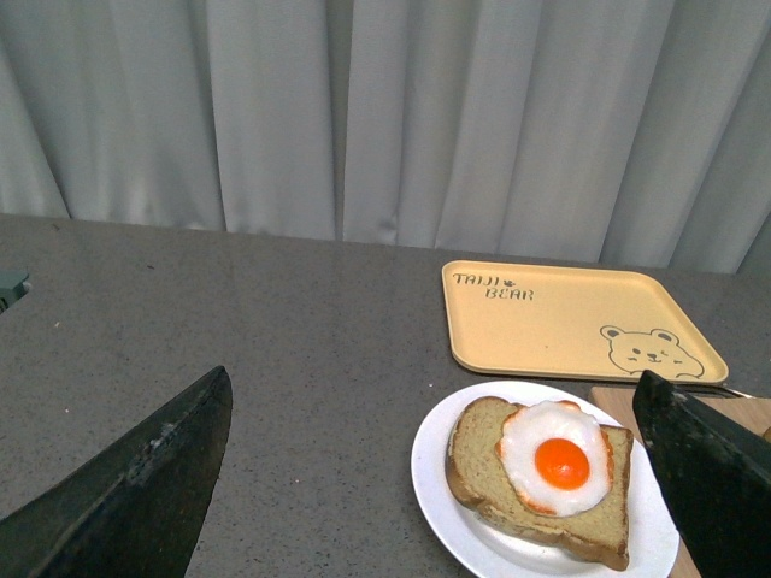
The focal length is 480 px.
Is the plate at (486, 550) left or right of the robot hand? right
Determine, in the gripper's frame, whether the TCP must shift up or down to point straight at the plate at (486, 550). down
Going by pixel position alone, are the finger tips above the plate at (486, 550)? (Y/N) Y
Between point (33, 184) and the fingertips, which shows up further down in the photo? the fingertips
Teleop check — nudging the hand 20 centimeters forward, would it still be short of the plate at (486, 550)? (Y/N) N
